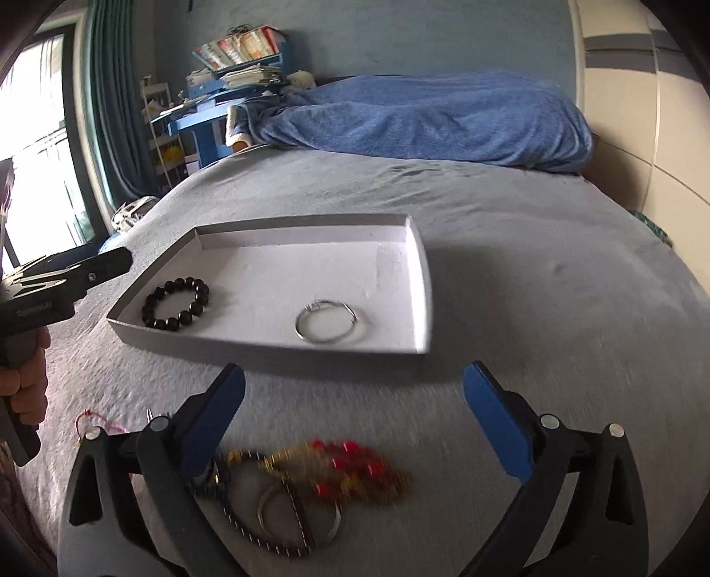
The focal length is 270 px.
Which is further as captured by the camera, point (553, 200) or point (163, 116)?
point (163, 116)

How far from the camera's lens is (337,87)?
99.7 cm

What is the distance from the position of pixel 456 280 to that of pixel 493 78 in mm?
1105

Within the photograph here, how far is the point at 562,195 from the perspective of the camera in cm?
49.9

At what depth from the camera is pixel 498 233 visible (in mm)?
341

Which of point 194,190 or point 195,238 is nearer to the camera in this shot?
point 195,238

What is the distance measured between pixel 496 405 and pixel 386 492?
3.35 inches

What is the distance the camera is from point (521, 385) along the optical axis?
0.160 m

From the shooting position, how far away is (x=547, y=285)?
243 millimetres

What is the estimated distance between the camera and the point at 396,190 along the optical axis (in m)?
0.486

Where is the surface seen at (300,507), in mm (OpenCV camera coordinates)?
(-28, 116, 111)

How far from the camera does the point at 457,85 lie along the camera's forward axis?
0.808m

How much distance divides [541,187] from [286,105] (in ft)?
3.461

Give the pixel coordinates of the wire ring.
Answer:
(327, 320)

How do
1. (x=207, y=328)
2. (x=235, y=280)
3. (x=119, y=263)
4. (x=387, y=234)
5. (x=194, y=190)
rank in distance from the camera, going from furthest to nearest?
(x=194, y=190) > (x=387, y=234) > (x=235, y=280) > (x=207, y=328) > (x=119, y=263)

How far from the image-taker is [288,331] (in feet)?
0.715

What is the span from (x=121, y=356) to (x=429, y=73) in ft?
6.046

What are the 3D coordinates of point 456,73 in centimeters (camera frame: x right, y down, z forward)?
(48.5, -100.6, 89.1)
